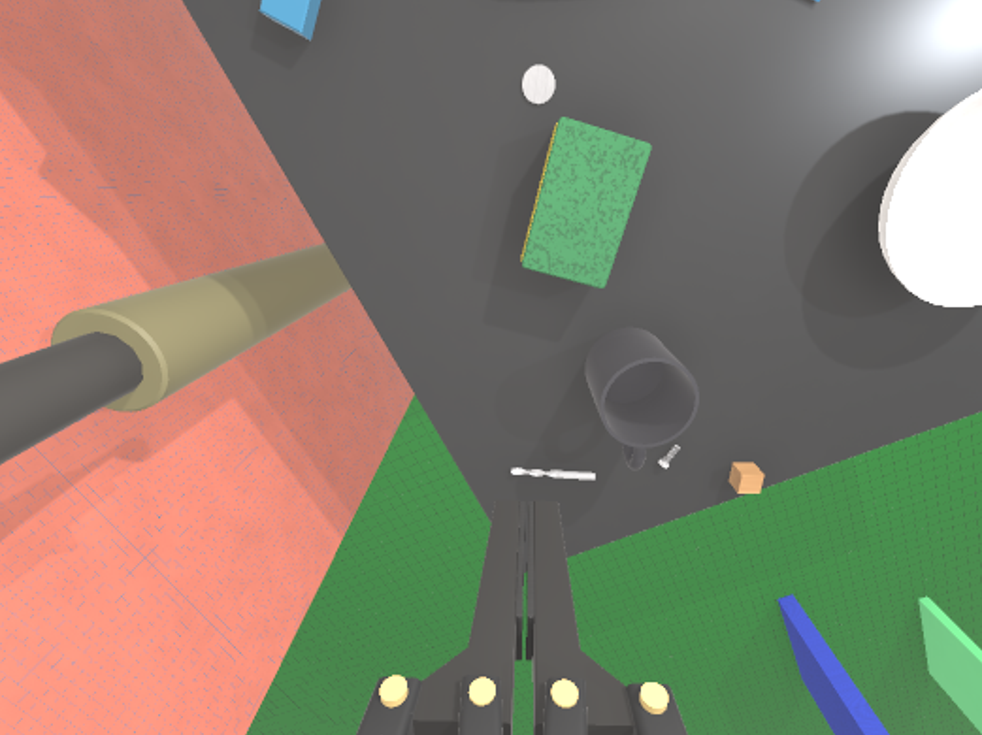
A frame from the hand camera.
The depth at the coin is 32 centimeters.
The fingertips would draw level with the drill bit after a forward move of 27 centimeters.
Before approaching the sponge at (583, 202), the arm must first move 4 centimeters to the right and 8 centimeters up.
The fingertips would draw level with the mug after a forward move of 27 centimeters.
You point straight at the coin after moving 0 centimeters to the right and 15 centimeters up.
